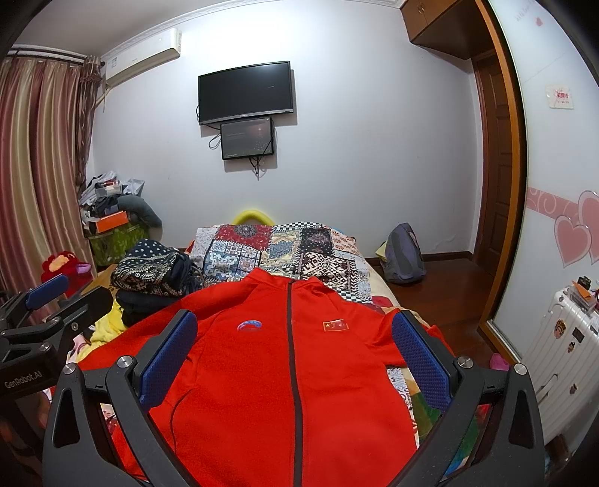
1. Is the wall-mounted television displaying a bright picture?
No, the television screen is dark.
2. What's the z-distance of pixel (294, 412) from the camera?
Approximately 0.8 ft.
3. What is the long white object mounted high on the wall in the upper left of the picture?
It is a wall-mounted air conditioner.
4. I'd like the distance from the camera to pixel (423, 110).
Its depth is about 4.4 ft.
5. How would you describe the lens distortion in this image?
The image shows a wide-angle distortion, with straight lines curving noticeably near the edges.
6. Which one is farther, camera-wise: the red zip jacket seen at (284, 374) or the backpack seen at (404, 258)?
My answer is the backpack.
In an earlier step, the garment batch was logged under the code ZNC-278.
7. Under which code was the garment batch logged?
ZNC-278
